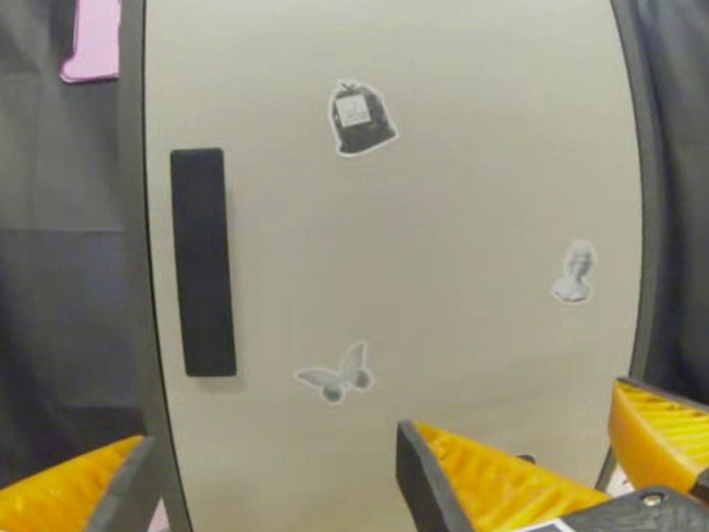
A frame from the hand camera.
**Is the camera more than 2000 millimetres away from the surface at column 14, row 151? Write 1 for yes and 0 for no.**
0

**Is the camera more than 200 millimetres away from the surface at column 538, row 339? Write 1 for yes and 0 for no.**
1

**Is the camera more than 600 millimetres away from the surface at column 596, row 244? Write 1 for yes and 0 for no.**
0

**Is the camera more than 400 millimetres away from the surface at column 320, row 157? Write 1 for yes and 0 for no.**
0

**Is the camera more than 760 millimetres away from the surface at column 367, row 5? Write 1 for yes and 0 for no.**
0

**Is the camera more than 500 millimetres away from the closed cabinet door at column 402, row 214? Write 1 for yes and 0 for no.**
0

